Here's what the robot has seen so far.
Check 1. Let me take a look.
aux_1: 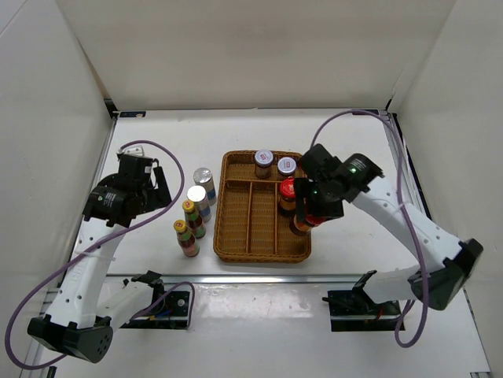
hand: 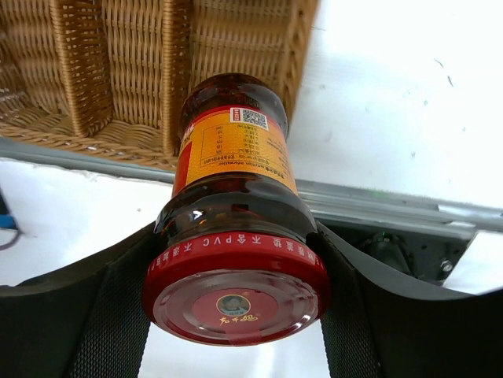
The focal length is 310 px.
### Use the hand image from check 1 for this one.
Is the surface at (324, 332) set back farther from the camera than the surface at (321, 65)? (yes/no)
no

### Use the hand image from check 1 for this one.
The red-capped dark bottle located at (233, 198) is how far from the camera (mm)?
107 mm

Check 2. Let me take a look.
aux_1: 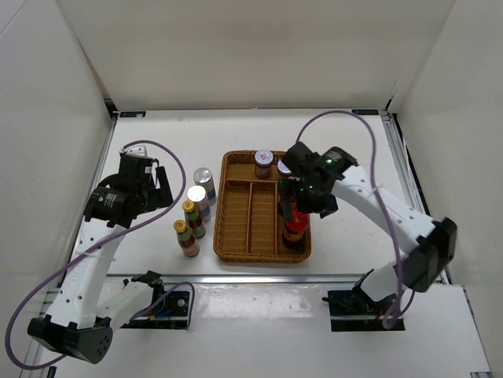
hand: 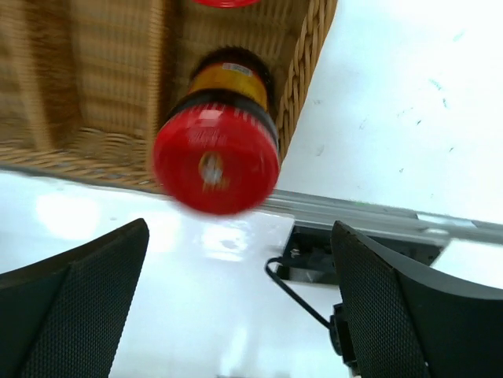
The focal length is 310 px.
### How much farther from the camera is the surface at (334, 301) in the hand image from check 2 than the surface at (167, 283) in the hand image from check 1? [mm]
389 mm

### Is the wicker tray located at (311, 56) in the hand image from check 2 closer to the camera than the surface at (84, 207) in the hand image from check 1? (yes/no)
yes

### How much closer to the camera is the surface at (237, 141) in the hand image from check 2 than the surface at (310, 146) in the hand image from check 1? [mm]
189 mm

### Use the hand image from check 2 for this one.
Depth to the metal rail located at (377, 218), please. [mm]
386 mm

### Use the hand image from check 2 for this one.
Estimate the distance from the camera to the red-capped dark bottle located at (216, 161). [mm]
151 mm

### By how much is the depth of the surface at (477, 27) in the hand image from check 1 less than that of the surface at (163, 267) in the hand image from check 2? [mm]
176 mm

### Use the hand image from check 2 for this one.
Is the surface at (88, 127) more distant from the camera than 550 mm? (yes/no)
no

